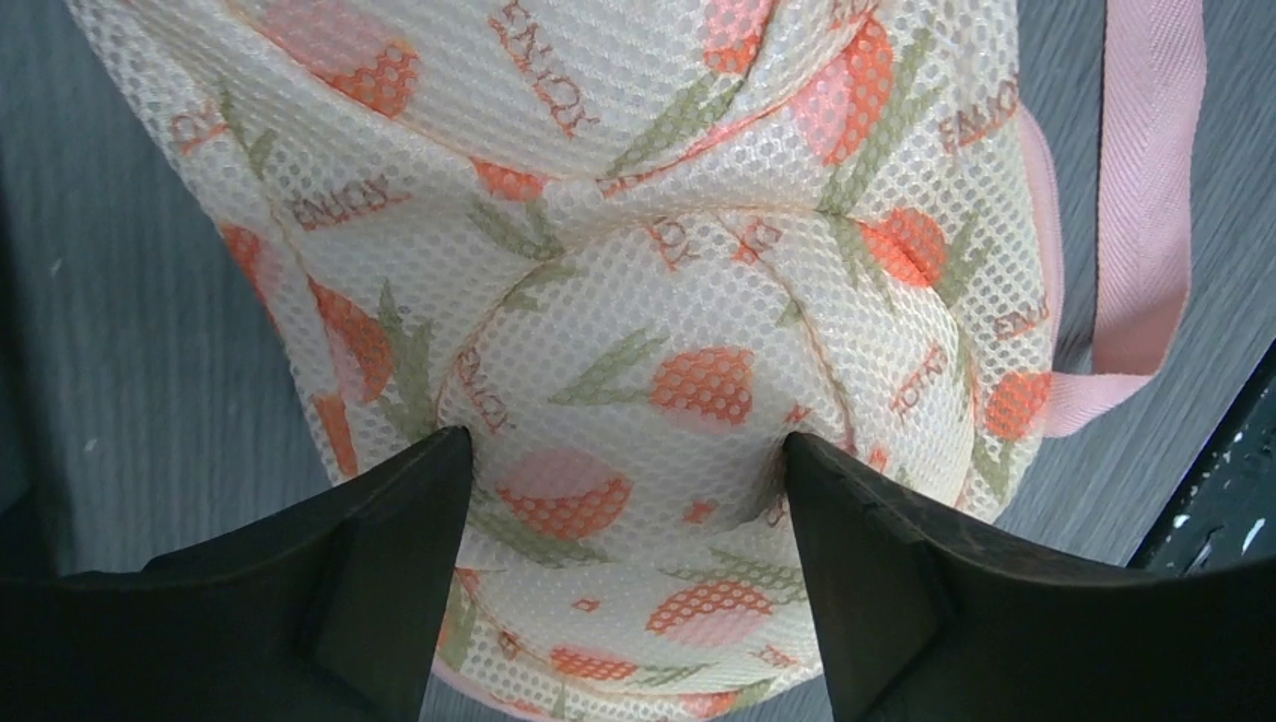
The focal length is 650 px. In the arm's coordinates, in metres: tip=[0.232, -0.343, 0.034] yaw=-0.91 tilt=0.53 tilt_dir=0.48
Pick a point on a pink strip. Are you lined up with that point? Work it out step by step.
Pink strip: pixel (1154, 44)
Going straight down, the gripper lands at: (626, 442)
Gap right in the picture ≈ 0.123 m
Gap up in the picture ≈ 0.087 m
Picture right, in the arm's axes = (cos(yaw), sin(yaw)) = (cos(-0.91), sin(-0.91)) = (0.614, -0.790)
Picture up, in the arm's axes = (-sin(yaw), cos(yaw)) = (0.790, 0.614)
Move = gap right × picture right + gap up × picture up = 0.123 × (0.614, -0.790) + 0.087 × (0.790, 0.614) = (0.144, -0.044) m
New position = tip + move = (0.232, -0.343) + (0.144, -0.044) = (0.376, -0.387) m
Length of the move = √(0.144² + (-0.044)²) = 0.151 m
Lined up (within 0.02 m)? 0.151 ≥ 0.02, so no
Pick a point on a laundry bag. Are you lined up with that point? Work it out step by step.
Laundry bag: pixel (640, 233)
Going straight down, the gripper lands at: (626, 442)
Gap right in the picture ≈ 0.002 m
Gap up in the picture ≈ 0.048 m
Picture right, in the arm's axes = (cos(yaw), sin(yaw)) = (cos(-0.91), sin(-0.91)) = (0.614, -0.790)
Picture up, in the arm's axes = (-sin(yaw), cos(yaw)) = (0.790, 0.614)
Move = gap right × picture right + gap up × picture up = 0.002 × (0.614, -0.790) + 0.048 × (0.790, 0.614) = (0.039, 0.028) m
New position = tip + move = (0.232, -0.343) + (0.039, 0.028) = (0.271, -0.315) m
Length of the move = √(0.039² + 0.028²) = 0.048 m
Lined up (within 0.02 m)? 0.048 ≥ 0.02, so no
